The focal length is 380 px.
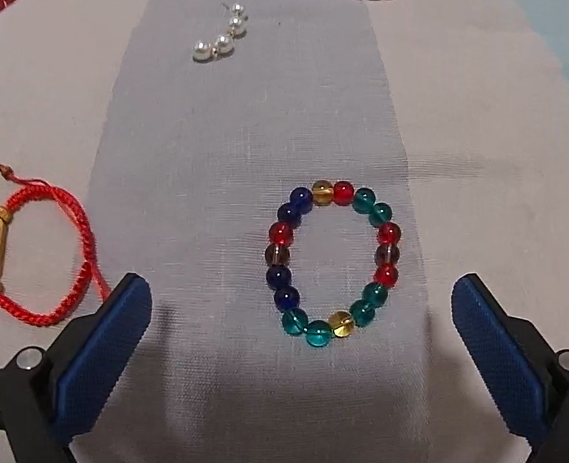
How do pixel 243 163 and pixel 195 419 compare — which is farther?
pixel 243 163

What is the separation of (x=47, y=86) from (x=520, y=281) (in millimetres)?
270

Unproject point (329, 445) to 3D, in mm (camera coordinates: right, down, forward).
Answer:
(15, 80, 125)

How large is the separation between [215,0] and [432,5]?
0.158 metres

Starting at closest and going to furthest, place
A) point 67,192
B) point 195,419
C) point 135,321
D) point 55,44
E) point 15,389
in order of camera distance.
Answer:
point 15,389
point 135,321
point 195,419
point 67,192
point 55,44

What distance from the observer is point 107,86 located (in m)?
0.183

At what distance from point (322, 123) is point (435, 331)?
0.356ft

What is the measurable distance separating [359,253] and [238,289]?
0.051m

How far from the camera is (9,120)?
0.171 metres

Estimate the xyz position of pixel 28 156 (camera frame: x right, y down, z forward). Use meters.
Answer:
(-0.132, -0.033, 0.163)

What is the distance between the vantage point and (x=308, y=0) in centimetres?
22.2

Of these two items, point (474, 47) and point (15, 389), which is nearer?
point (15, 389)

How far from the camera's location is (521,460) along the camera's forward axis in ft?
0.389

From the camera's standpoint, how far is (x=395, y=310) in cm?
14.7

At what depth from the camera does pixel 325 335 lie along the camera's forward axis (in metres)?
0.139

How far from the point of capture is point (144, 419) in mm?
124

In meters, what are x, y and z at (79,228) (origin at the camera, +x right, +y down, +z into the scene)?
(-0.087, 0.001, 0.147)

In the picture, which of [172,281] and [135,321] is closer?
[135,321]

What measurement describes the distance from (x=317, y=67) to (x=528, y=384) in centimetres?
18.2

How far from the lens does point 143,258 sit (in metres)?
0.148

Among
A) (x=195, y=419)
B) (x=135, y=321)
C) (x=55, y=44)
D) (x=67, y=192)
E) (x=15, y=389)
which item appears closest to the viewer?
(x=15, y=389)

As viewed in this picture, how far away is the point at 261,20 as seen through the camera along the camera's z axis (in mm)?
210

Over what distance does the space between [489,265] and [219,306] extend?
4.56 inches
